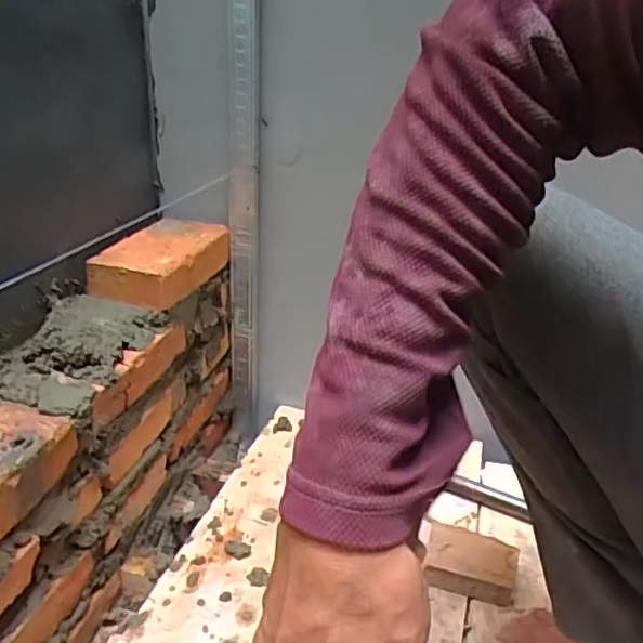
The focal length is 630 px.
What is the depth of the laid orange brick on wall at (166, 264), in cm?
75.5
